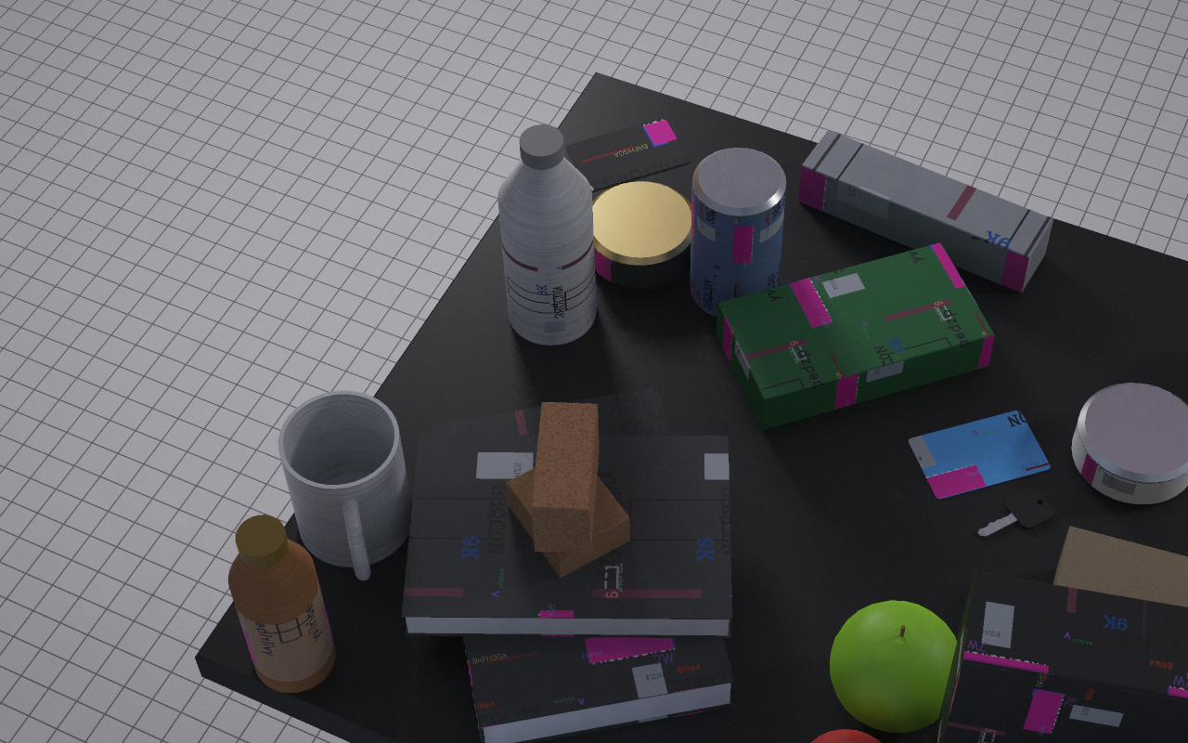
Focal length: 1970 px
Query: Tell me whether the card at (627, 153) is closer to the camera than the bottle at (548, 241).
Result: Nope
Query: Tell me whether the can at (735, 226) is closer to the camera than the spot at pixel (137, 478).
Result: Yep
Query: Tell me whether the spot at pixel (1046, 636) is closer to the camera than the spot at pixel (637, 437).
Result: Yep
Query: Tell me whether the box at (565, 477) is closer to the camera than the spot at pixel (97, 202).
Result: Yep
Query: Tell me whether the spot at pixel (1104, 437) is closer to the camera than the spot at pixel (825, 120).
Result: Yep
